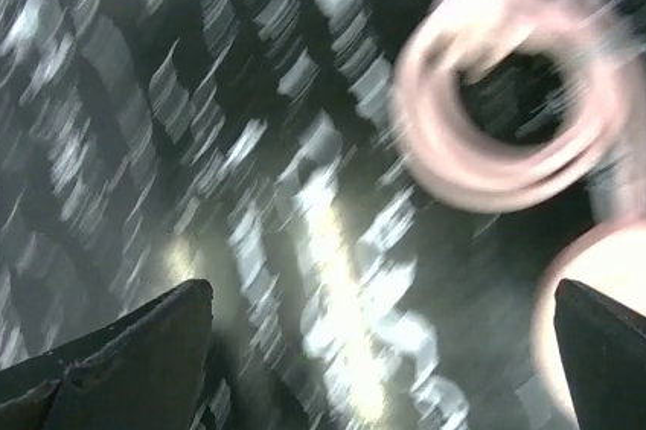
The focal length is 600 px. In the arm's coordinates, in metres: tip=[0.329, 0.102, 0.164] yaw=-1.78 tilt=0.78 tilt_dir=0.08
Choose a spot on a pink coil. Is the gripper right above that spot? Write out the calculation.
Pink coil: at (520, 104)
Where the gripper would land: (469, 216)
Error right in the image ≈ 0.024 m
Error up in the image ≈ 0.054 m
Image right, in the arm's axes = (cos(yaw), sin(yaw)) = (cos(-1.78), sin(-1.78)) = (-0.208, -0.978)
Image up, in the arm's axes = (-sin(yaw), cos(yaw)) = (0.978, -0.208)
Move = error right × image right + error up × image up = 0.024 × (-0.208, -0.978) + 0.054 × (0.978, -0.208) = (0.048, -0.035) m
New position = tip + move = (0.329, 0.102) + (0.048, -0.035) = (0.377, 0.067) m
Distance to move = √(0.048² + (-0.035)²) = 0.059 m
Lined up (within 0.02 m)? 0.059 ≥ 0.02, so no
